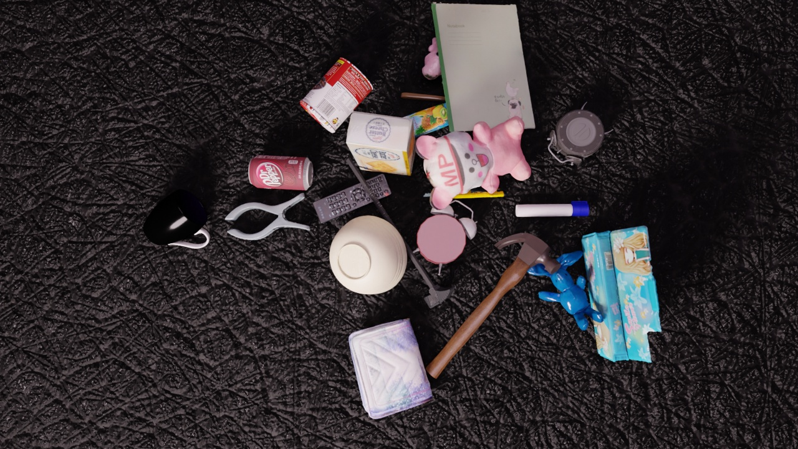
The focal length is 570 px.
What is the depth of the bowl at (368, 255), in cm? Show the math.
Opposite edges: (368, 215), (368, 295)
True size ≈ 14.6 cm
Size in pixels = 295 − 215 = 80 px
Distance from the camera = focal length × true size / size in pixels = 570 × 14.6 / 80 = 104.0 cm
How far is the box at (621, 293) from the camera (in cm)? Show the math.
Opposite edges: (616, 230), (633, 360)
True size ≈ 22.8 cm
Size in pixels = √((633 − 616)² + (360 − 230)²) = 131 px
Distance from the camera = focal length × true size / size in pixels = 570 × 22.8 / 131 = 99.2 cm
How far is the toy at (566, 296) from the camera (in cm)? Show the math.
Opposite edges: (558, 257), (585, 330)
True size ≈ 14.2 cm
Size in pixels = √((585 − 558)² + (330 − 257)²) = 78 px
Distance from the camera = focal length × true size / size in pixels = 570 × 14.2 / 78 = 103.8 cm
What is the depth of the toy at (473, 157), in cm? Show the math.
Opposite edges: (418, 154), (523, 124)
True size ≈ 20.2 cm
Size in pixels = √((523 − 418)² + (154 − 124)²) = 109 px
Distance from the camera = focal length × true size / size in pixels = 570 × 20.2 / 109 = 105.6 cm
